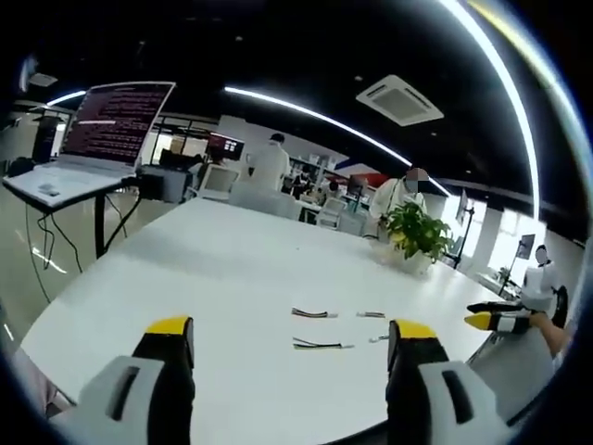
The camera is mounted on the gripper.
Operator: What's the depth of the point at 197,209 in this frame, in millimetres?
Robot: 836
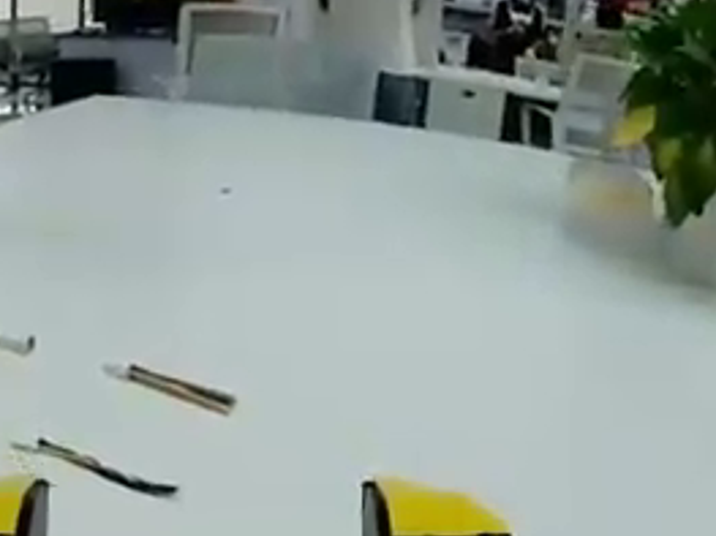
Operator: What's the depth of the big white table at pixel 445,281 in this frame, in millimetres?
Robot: 513
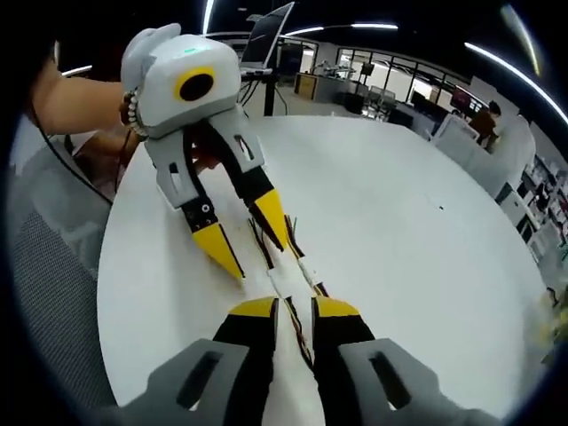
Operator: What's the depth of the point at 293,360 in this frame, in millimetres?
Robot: 124
